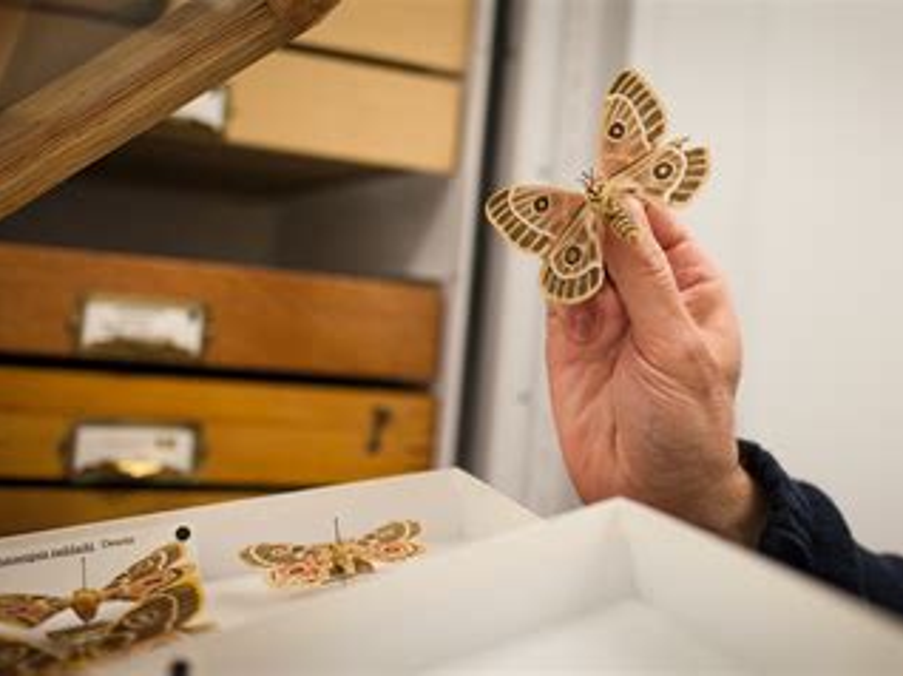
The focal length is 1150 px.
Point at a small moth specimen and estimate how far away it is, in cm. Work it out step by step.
Pixel: (603, 194)
Edge pixels: (540, 285), (665, 117)
Apparent span = √((665 − 540)² + (285 − 117)²) = 209 px
Physical span ≈ 7.8 cm
Distance = focal length × physical span ÷ apparent span = 1150 × 7.8 ÷ 209 = 42.9 cm
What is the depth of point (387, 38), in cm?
79.4
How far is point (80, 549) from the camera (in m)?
0.351
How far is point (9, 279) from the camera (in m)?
0.694
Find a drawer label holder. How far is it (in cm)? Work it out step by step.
Pixel: (140, 328)
Edge pixels: (75, 322), (205, 330)
Apparent span = √((205 − 75)² + (330 − 322)²) = 130 px
Physical span ≈ 8.3 cm
Distance = focal length × physical span ÷ apparent span = 1150 × 8.3 ÷ 130 = 73.4 cm
